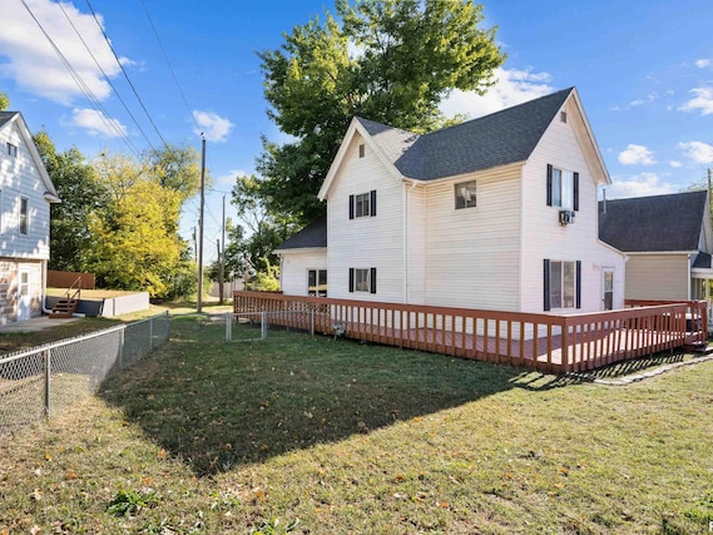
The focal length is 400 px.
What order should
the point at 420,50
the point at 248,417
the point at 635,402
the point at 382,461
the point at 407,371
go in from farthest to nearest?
the point at 420,50, the point at 407,371, the point at 635,402, the point at 248,417, the point at 382,461

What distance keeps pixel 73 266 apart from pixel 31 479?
31160 mm

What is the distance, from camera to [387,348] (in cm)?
1119

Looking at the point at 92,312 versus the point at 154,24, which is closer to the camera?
the point at 154,24

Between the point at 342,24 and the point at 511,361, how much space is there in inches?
937

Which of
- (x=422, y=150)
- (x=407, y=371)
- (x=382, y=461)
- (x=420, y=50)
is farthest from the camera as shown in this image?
(x=420, y=50)

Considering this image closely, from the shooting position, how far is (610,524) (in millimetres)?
3177

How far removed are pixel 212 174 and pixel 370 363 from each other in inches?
1498

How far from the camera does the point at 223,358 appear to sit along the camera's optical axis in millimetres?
9420

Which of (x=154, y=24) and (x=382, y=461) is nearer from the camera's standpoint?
(x=382, y=461)

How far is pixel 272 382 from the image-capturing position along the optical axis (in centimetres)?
721

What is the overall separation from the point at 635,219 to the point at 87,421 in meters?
25.7

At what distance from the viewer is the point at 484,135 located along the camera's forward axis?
14.3m

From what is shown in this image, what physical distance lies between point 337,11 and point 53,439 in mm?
26962

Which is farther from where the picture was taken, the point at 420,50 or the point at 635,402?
the point at 420,50

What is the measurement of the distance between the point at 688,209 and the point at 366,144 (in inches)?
681

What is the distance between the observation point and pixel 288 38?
24.6 meters

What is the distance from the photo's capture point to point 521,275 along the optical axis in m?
11.7

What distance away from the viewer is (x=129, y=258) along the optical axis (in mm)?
25882

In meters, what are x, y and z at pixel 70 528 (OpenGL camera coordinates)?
(-2.12, -1.94, -2.95)

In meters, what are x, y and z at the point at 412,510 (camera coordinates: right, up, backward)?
(0.46, -2.00, -3.32)

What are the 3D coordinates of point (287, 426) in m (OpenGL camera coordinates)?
(-0.88, -2.02, -5.10)

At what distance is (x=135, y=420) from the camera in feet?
17.1
